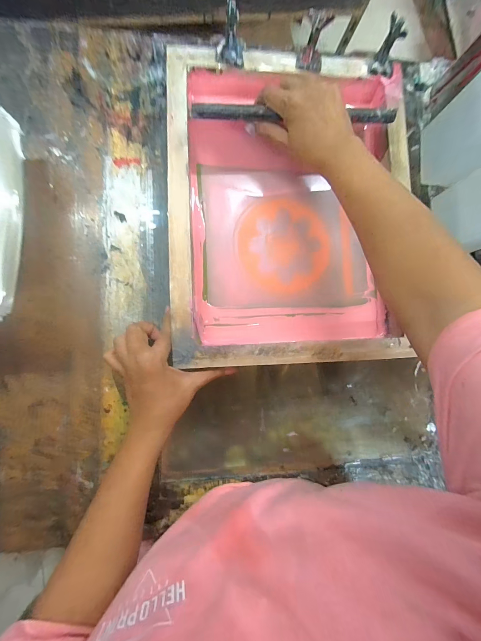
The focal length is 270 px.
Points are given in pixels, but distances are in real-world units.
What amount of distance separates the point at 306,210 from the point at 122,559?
0.506 meters

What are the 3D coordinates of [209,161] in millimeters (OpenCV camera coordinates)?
(-48, -243, 416)

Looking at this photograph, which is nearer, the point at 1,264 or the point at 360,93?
the point at 1,264

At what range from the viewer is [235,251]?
16.38 inches

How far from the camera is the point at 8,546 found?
0.344 meters

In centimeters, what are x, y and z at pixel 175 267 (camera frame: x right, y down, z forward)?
(-8.8, -7.2, 36.7)

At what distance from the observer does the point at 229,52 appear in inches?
15.18

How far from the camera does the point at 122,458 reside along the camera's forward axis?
0.322 m

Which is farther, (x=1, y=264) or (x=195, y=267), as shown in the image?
(x=195, y=267)

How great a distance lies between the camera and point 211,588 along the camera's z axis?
0.211 meters

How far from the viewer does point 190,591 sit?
0.209m

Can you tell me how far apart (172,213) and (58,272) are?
184 millimetres

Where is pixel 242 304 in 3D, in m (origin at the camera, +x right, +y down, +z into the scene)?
(0.003, -0.024, 0.412)

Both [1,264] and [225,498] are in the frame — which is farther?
[225,498]

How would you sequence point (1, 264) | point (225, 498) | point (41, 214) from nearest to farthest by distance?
point (1, 264) < point (225, 498) < point (41, 214)

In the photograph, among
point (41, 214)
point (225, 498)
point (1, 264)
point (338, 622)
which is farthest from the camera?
point (41, 214)

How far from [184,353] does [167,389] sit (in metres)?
0.049

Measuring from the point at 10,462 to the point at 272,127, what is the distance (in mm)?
563

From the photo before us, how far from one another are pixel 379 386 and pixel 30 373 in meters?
0.510

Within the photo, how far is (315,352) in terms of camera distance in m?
0.381

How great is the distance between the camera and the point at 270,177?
424 millimetres

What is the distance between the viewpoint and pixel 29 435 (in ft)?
1.189

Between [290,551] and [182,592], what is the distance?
9.1 cm
